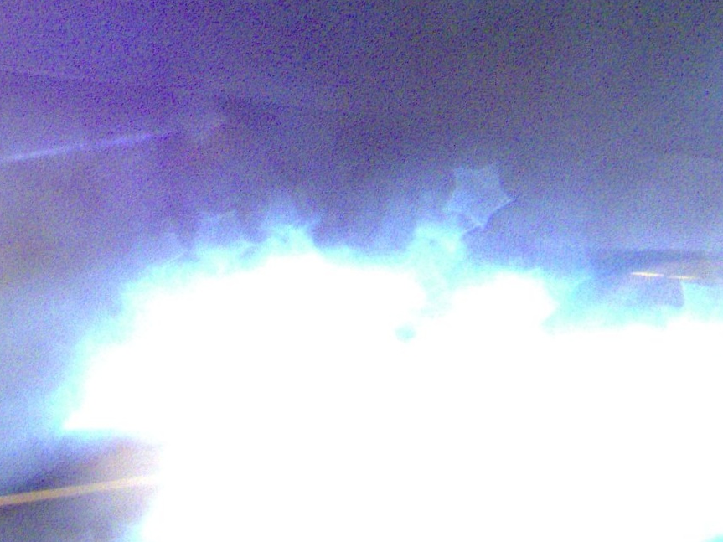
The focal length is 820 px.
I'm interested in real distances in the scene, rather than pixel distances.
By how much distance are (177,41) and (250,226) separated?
1.72 m

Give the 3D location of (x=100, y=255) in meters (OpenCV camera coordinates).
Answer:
(-2.14, -0.12, 6.51)

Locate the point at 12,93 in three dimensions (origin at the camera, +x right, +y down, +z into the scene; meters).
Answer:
(-2.67, -1.31, 5.93)

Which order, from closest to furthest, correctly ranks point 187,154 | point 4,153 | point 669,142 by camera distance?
point 4,153, point 187,154, point 669,142

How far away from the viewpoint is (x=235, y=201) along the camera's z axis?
289 inches

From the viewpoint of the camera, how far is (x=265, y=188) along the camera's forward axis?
758 cm

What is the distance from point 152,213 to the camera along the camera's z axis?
6841 mm

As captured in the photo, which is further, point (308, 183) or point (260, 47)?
point (308, 183)

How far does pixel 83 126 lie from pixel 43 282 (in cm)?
125

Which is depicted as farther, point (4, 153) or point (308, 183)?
point (308, 183)

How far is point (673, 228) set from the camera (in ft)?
39.1

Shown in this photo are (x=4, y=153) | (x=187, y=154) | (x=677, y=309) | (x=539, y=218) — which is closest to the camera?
(x=677, y=309)

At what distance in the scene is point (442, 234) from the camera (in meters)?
9.14

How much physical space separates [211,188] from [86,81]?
1.45m

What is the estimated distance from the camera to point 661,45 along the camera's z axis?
1105cm

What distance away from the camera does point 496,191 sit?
961 cm

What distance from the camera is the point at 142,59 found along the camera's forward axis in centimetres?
663

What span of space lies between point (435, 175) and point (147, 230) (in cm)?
351

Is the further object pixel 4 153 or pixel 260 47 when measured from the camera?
pixel 260 47

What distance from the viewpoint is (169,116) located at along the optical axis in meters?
6.86

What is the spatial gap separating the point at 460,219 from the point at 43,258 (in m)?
4.70

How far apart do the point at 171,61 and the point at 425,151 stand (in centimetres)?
311

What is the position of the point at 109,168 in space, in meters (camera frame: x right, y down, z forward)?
(-2.07, -0.81, 6.51)
